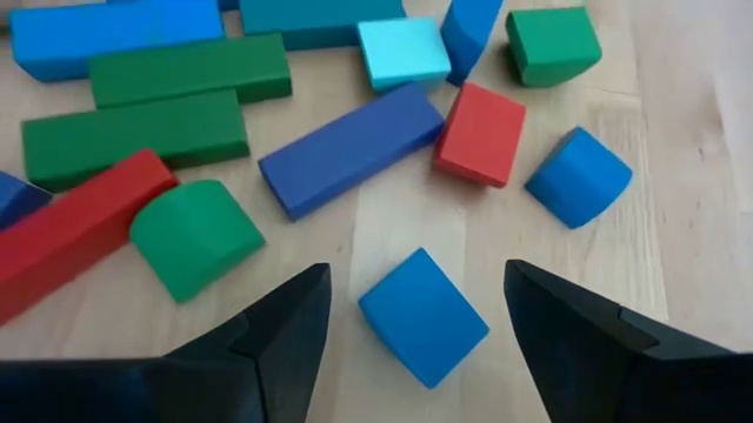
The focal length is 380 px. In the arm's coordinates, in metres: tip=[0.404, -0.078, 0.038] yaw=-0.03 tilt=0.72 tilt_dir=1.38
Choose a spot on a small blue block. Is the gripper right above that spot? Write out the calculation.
Small blue block: at (579, 181)
Where the gripper would land: (401, 290)
Error right in the image ≈ 0.077 m
Error up in the image ≈ 0.046 m
Image right, in the arm's axes = (cos(yaw), sin(yaw)) = (cos(-0.03), sin(-0.03)) = (1.000, -0.030)
Image up, in the arm's axes = (-sin(yaw), cos(yaw)) = (0.030, 1.000)
Move = error right × image right + error up × image up = 0.077 × (1.000, -0.030) + 0.046 × (0.030, 1.000) = (0.078, 0.044) m
Target = tip + move = (0.404, -0.078) + (0.078, 0.044) = (0.482, -0.034) m
Length of the move = √(0.078² + 0.044²) = 0.090 m
Lined up (within 0.02 m)? 0.090 ≥ 0.02, so no
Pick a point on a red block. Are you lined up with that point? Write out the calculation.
Red block: at (61, 240)
Where the gripper would land: (401, 290)
Error right in the image ≈ -0.106 m
Error up in the image ≈ 0.012 m
Image right, in the arm's axes = (cos(yaw), sin(yaw)) = (cos(-0.03), sin(-0.03)) = (1.000, -0.030)
Image up, in the arm's axes = (-sin(yaw), cos(yaw)) = (0.030, 1.000)
Move = error right × image right + error up × image up = -0.106 × (1.000, -0.030) + 0.012 × (0.030, 1.000) = (-0.106, 0.015) m
Target = tip + move = (0.404, -0.078) + (-0.106, 0.015) = (0.298, -0.063) m
Length of the move = √((-0.106)² + 0.015²) = 0.107 m
Lined up (within 0.02 m)? 0.107 ≥ 0.02, so no
